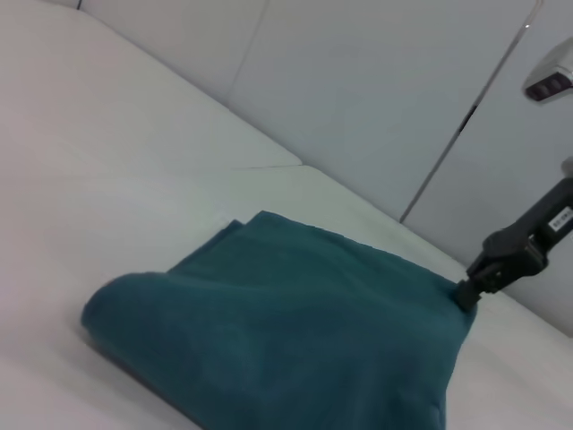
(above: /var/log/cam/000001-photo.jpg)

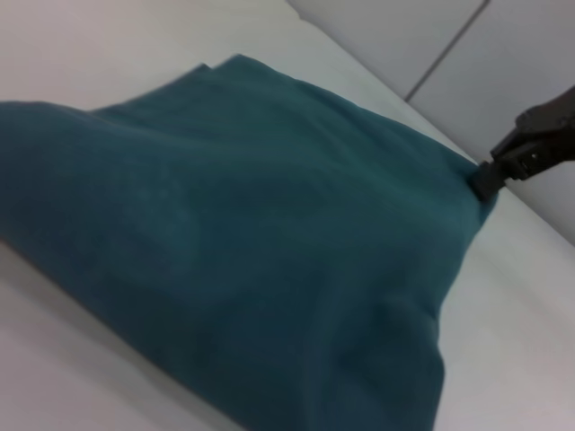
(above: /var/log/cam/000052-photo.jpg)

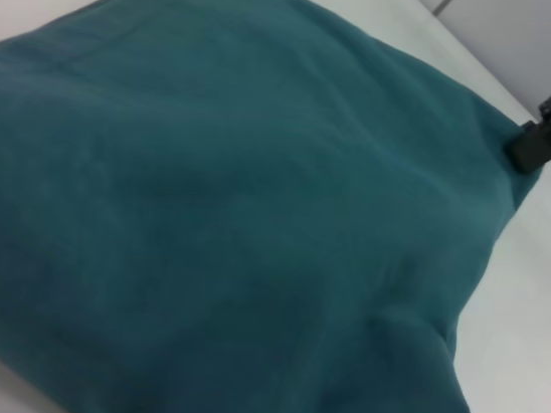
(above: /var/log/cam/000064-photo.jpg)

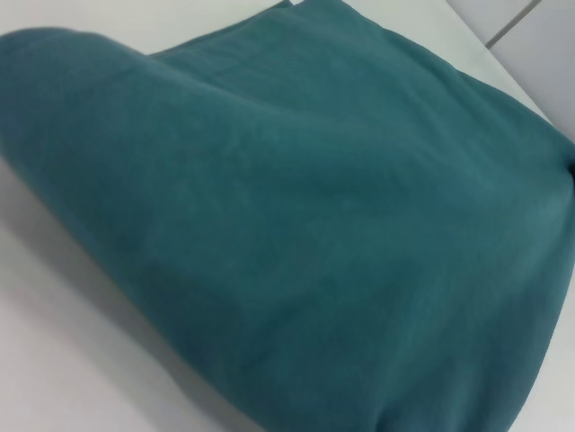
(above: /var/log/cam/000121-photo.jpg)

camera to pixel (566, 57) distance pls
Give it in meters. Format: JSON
{"result_m": 0.589}

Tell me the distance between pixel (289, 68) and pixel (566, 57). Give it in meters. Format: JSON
{"result_m": 0.401}

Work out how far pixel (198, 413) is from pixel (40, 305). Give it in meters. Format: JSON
{"result_m": 0.062}

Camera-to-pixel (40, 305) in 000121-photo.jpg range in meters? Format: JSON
{"result_m": 0.172}

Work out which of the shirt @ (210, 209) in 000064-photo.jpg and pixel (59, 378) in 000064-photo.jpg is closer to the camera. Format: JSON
{"result": "pixel (59, 378) in 000064-photo.jpg"}

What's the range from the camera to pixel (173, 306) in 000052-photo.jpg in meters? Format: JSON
{"result_m": 0.232}

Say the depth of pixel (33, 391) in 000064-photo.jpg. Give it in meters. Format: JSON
{"result_m": 0.175}

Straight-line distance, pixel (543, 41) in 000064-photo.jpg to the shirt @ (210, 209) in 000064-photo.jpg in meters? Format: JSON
{"result_m": 0.486}

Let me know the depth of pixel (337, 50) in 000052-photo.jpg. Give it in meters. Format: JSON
{"result_m": 0.716}

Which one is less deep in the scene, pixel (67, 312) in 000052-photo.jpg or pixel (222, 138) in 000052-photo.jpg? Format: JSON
{"result": "pixel (67, 312) in 000052-photo.jpg"}

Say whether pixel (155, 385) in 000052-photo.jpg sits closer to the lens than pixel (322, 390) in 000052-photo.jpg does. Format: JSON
{"result": true}

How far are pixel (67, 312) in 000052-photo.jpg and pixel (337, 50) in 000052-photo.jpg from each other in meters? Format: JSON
{"result_m": 0.589}

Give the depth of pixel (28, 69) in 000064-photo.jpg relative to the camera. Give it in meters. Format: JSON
{"result_m": 0.245}

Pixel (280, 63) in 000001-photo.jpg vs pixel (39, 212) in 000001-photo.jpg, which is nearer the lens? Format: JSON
{"result": "pixel (39, 212) in 000001-photo.jpg"}

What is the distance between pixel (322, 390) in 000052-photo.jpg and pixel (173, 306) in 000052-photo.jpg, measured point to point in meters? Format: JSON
{"result_m": 0.077}

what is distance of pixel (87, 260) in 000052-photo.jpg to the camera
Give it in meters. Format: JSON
{"result_m": 0.228}

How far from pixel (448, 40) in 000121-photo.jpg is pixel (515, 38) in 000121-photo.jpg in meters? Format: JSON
{"result_m": 0.103}

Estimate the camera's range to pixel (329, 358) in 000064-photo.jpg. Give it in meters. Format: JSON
{"result_m": 0.239}

